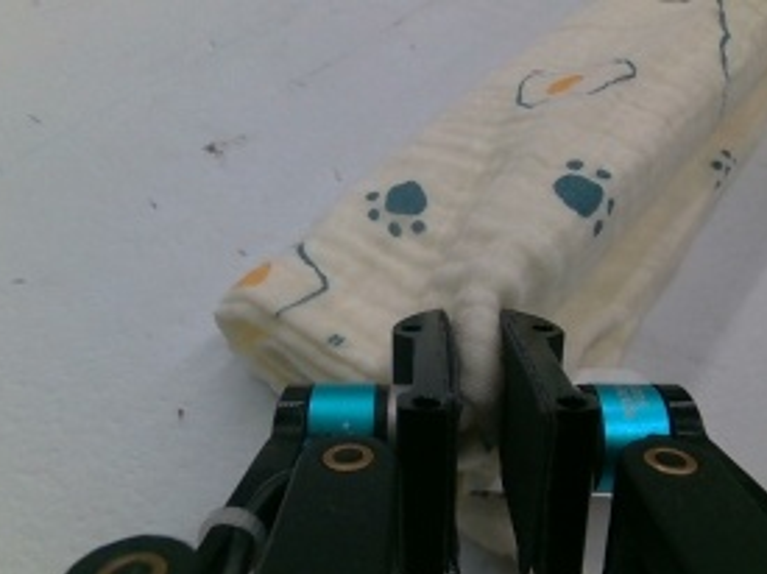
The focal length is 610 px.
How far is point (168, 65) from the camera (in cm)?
20.6
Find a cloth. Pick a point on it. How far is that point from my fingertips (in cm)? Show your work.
Where the fingertips would meet: at (464, 374), depth: about 11.4 cm
Cloth: at (536, 204), depth: about 12.2 cm
Forward = object depth - fingertip depth = 12.2 - 11.4 = 0.8 cm
Right of the fingertips: about 1.5 cm
Down from the fingertips: about -3.4 cm
Straight-line distance = sqrt(forward^2 + right^2 + down^2) = sqrt(0.8^2 + 1.5^2 + (-3.4)^2) = 3.8 cm
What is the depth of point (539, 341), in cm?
9.2
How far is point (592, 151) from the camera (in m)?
0.137
